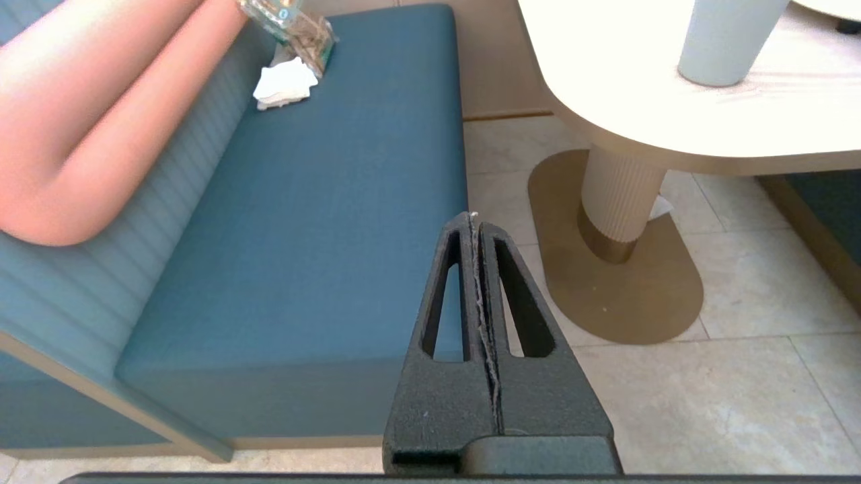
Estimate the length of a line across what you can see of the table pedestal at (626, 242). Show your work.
Actual size ~ 40.8 cm
Edge pixels: (543, 264), (677, 230)
Size in the image = sqrt((677 - 543)**2 + (264 - 230)**2) = 138 px
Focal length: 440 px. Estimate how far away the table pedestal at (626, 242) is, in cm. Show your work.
Depth = focal length * actual size / size in the image = 440 * 40.8 / 138 = 130.1 cm
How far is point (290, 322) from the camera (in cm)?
62.6
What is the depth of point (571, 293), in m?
1.173
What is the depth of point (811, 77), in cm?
40.9
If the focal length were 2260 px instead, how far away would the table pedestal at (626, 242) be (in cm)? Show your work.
Depth = focal length * actual size / size in the image = 2260 * 40.8 / 138 = 668.2 cm
